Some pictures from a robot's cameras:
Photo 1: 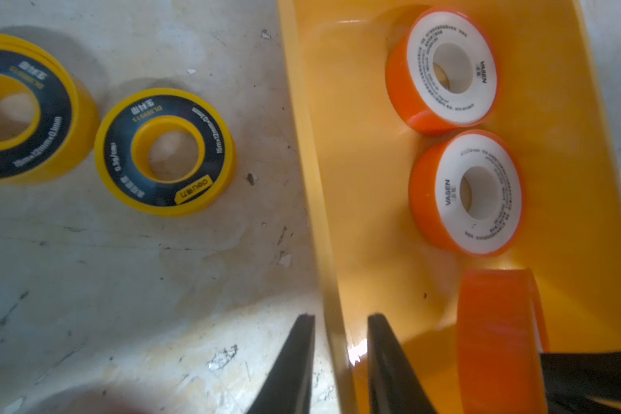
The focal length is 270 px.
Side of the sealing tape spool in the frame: left.
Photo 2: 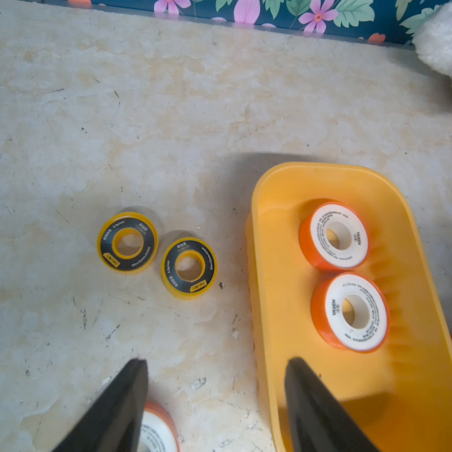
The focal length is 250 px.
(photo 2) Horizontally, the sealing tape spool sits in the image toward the right.
